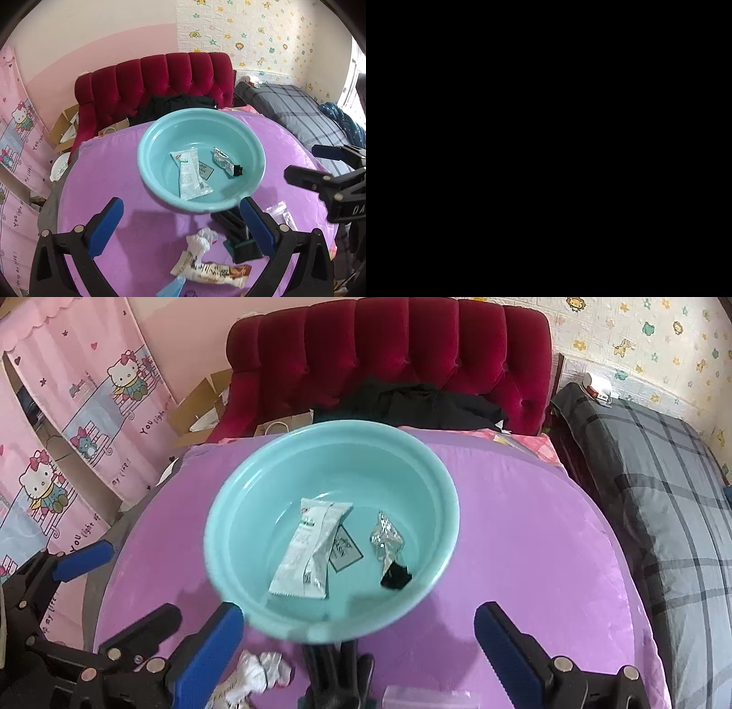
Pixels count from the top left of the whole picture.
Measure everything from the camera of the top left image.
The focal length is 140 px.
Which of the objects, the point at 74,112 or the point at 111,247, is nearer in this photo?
the point at 111,247

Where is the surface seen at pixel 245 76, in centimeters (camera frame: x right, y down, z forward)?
(64.1, -80.2, 110.7)

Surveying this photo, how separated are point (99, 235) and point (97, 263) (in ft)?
0.875

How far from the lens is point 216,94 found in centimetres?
101.6

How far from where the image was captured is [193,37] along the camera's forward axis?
789 millimetres

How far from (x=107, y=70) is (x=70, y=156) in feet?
2.098

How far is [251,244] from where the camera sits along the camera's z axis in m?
0.199

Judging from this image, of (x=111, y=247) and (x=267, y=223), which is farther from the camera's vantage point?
(x=111, y=247)

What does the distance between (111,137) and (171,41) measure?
2.956 ft

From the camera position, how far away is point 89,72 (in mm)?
773

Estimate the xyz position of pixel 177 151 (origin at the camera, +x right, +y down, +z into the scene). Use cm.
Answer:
(-0.8, -2.0, 38.3)

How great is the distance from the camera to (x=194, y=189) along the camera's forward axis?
0.976ft

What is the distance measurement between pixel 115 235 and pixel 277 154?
0.498 metres

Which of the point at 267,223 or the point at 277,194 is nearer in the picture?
the point at 267,223

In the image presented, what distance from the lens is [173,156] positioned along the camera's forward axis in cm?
36.8

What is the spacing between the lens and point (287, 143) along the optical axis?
39.1 cm

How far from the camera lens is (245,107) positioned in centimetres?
56.4
